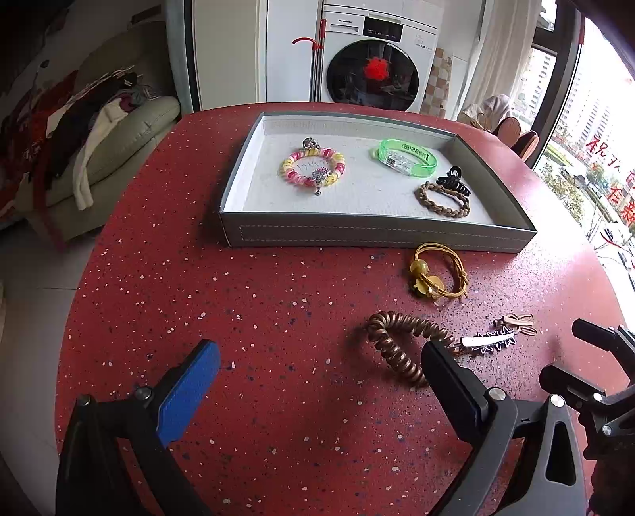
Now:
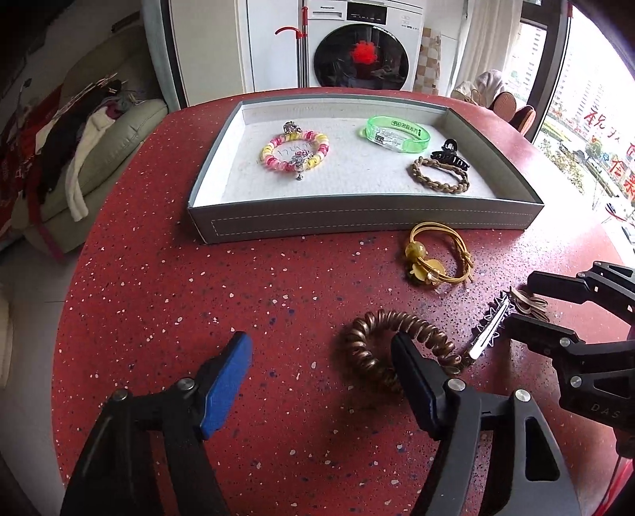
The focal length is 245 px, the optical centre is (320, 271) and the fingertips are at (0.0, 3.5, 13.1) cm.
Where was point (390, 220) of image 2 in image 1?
[398, 239]
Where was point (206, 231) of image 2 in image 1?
[233, 235]
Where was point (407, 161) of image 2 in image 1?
[415, 185]
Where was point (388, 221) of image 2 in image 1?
[396, 240]
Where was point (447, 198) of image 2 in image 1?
[449, 222]
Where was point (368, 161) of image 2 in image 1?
[379, 182]
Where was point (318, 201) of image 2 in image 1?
[336, 217]
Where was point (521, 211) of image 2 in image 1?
[515, 237]
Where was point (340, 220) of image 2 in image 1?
[354, 235]
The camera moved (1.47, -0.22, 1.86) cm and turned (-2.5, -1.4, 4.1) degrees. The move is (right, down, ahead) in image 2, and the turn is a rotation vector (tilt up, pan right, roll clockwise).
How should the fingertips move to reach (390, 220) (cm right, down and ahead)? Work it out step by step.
In image 1: (398, 239)
Lens distortion: too large to triangulate
Depth by eye: about 15.6 cm
Right of the camera: about 4.7 cm
Down from the camera: about -3.4 cm
Offset = (right, down, depth) - fingertips = (4.7, -3.4, 15.6) - (0.0, 3.5, 13.1) = (4.7, -6.9, 2.5) cm
Between the fingers? no
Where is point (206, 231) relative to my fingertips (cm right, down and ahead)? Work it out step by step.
In image 1: (233, 235)
Lens distortion: too large to triangulate
Depth by eye: about 14.8 cm
Right of the camera: about -7.5 cm
Down from the camera: about -2.7 cm
Offset = (right, down, depth) - fingertips = (-7.5, -2.7, 14.8) - (0.0, 3.5, 13.1) = (-7.5, -6.2, 1.7) cm
Between the fingers? no
